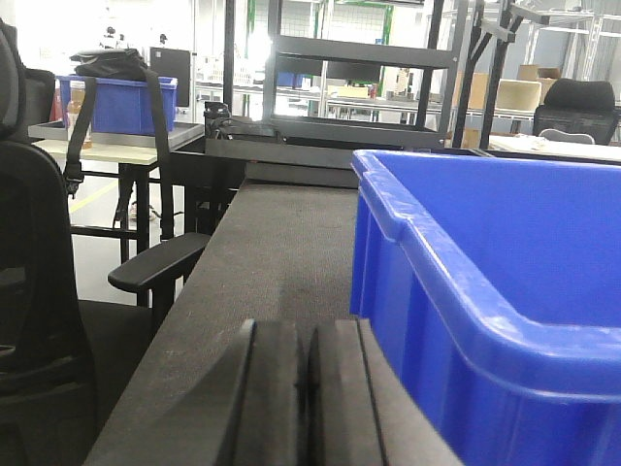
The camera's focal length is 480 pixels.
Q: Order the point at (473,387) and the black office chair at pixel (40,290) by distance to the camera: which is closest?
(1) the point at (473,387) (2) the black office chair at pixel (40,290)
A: 1
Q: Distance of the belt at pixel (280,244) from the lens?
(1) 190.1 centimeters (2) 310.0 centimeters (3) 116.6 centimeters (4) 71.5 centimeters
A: 4
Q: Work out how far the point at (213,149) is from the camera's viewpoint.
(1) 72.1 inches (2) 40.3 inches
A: 2
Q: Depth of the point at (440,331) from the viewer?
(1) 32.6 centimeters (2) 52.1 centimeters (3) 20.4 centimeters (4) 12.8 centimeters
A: 3
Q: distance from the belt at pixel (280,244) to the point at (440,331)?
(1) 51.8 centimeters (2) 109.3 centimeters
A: 1
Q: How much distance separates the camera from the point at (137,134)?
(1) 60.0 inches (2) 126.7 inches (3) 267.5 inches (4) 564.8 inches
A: 1
